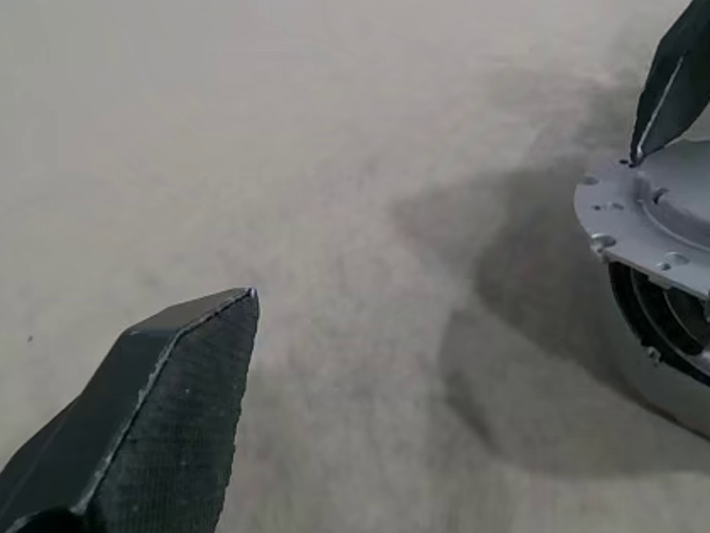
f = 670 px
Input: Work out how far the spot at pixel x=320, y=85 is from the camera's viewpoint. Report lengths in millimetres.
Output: Approximately 336 millimetres.
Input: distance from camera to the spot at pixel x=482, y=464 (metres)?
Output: Approximately 0.179 metres.
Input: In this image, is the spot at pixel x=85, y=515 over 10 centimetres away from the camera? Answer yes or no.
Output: No.
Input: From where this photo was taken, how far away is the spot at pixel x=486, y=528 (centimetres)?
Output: Approximately 16.7 centimetres.
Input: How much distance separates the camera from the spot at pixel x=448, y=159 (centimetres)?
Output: Approximately 27.8 centimetres.
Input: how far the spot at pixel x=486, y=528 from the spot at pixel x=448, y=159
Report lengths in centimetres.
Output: Approximately 15.9 centimetres.
